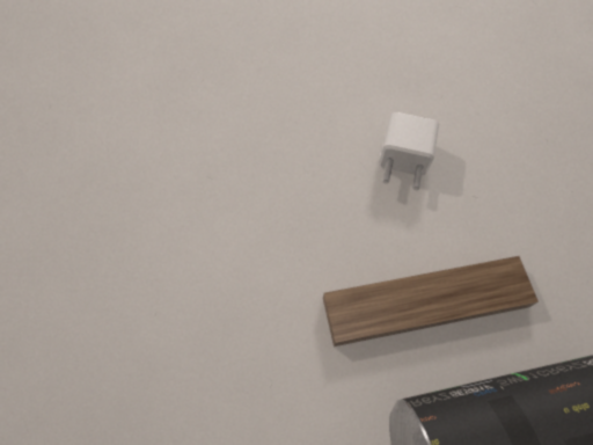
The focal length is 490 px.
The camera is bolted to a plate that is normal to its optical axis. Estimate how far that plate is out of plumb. 65 degrees
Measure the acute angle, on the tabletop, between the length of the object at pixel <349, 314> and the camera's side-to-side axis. 11 degrees
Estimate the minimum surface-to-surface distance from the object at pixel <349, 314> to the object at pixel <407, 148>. 5.3 cm
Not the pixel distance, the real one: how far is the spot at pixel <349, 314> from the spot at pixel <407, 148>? 10.8 cm
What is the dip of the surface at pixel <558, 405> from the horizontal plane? 29 degrees
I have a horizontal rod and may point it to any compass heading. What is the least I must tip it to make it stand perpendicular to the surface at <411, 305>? 90 degrees
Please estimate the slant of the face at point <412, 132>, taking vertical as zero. 90 degrees
